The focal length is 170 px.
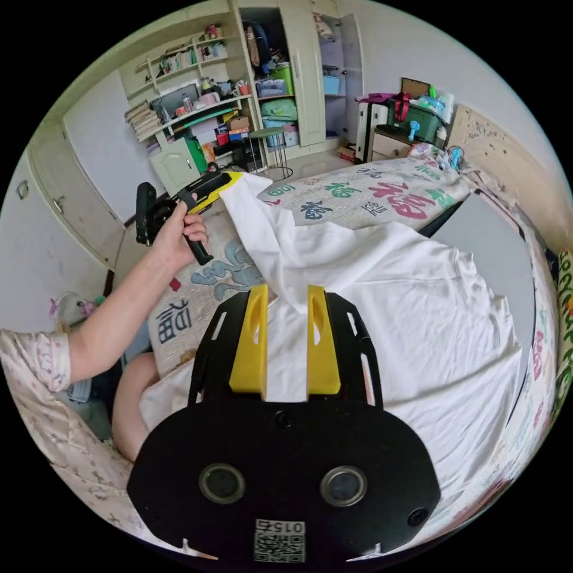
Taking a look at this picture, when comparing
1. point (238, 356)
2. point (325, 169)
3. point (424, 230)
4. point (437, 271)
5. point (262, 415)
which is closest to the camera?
point (262, 415)

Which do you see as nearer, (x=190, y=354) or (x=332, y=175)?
(x=190, y=354)

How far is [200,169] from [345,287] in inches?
89.26

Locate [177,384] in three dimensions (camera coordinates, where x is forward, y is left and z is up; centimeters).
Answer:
(24.3, 20.1, -16.8)

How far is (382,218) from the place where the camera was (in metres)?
0.396

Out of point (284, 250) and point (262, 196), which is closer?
point (284, 250)

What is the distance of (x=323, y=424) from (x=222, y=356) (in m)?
0.051

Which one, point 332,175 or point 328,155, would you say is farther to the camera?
point 328,155

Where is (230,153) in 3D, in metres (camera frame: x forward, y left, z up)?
(1.737, 0.767, 1.853)

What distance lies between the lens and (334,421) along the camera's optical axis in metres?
0.044

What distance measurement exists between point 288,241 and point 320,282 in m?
0.129

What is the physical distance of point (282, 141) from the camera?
1662mm

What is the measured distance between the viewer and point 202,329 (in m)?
0.310

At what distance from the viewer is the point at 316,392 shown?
0.059m

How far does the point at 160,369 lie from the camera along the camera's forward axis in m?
0.263

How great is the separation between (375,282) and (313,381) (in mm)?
273

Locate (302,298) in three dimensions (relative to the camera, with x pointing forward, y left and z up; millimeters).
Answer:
(294, -26, -11)

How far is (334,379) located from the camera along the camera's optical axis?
62mm

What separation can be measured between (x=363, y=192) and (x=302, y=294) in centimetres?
44.7

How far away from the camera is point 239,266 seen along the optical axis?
37.4 cm

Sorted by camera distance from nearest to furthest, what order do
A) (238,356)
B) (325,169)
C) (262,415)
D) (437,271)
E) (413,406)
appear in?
1. (262,415)
2. (238,356)
3. (413,406)
4. (437,271)
5. (325,169)

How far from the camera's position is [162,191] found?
175.6 cm

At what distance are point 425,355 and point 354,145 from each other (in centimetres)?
243.9
